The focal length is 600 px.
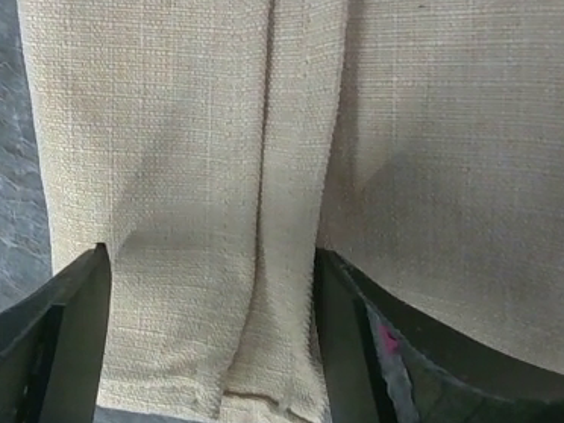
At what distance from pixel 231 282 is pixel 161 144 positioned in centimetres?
4.1

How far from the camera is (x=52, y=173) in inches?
6.16

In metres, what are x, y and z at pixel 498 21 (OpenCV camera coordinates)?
(0.045, -0.040, 0.128)

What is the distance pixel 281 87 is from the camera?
5.58 inches

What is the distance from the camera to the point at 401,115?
13.9 centimetres

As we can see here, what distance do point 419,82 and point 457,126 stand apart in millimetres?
13

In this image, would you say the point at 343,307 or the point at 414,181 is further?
the point at 414,181

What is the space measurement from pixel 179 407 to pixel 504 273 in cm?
9.5

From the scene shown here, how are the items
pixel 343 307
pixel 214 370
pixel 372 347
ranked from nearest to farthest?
pixel 372 347 < pixel 343 307 < pixel 214 370

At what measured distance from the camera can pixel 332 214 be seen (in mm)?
152

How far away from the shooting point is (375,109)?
0.140m

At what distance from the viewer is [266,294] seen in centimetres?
16.1

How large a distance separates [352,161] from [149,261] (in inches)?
2.42

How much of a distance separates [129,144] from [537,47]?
97 millimetres

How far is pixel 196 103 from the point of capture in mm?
147

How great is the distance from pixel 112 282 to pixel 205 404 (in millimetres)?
43

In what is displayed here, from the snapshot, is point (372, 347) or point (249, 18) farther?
point (249, 18)

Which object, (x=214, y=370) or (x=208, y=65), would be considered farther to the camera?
(x=214, y=370)

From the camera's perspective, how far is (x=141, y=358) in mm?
167

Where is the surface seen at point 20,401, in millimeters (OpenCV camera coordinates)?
(-36, 26, 80)

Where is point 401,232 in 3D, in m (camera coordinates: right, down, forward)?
(0.028, 0.005, 0.148)

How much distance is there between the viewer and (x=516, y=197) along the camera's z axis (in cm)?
13.7

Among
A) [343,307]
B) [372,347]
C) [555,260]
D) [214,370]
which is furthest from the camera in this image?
[214,370]
